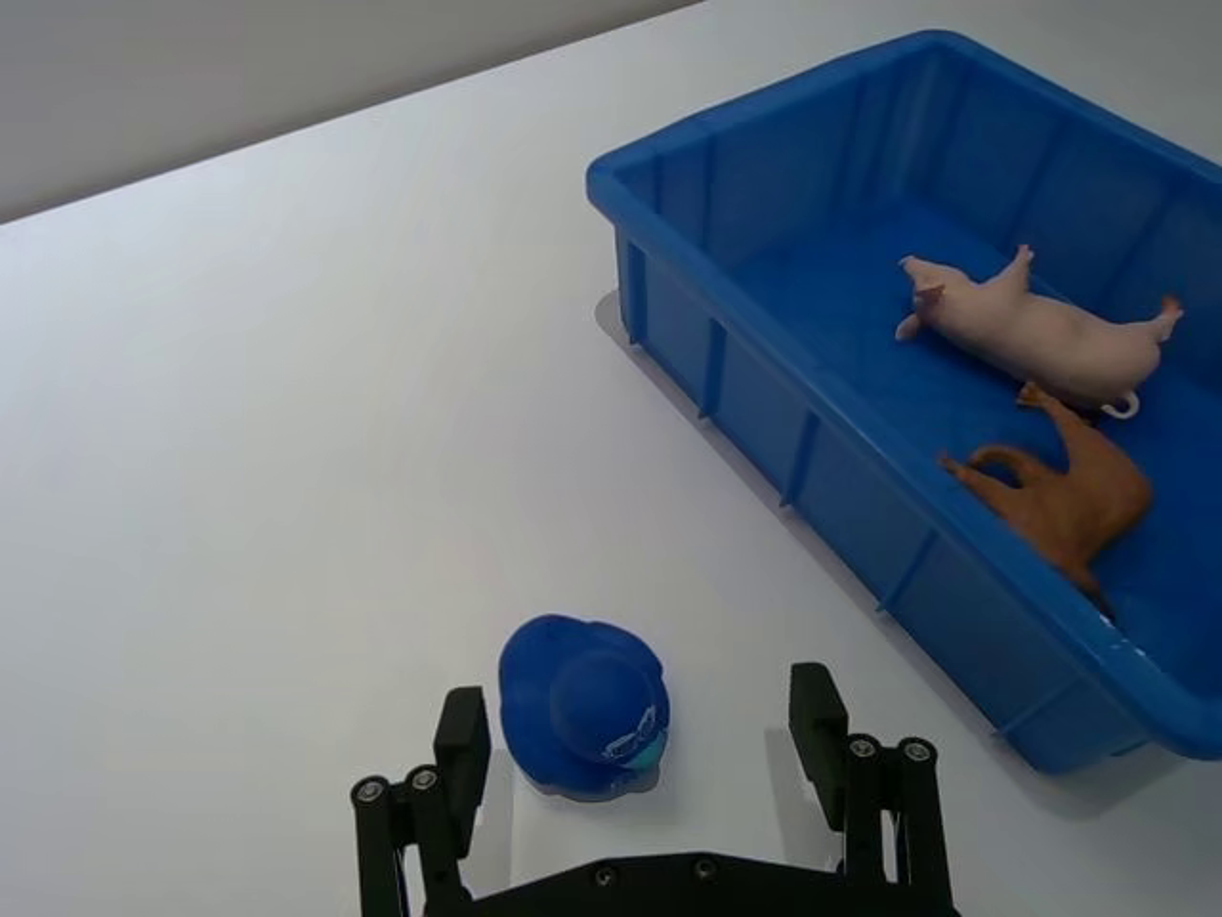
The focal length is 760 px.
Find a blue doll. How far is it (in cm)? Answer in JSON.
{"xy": [583, 703], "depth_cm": 18.1}
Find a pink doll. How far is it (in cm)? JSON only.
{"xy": [1030, 329], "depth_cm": 26.4}
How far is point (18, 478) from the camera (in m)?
0.273
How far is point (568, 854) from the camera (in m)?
0.197
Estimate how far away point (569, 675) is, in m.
0.188
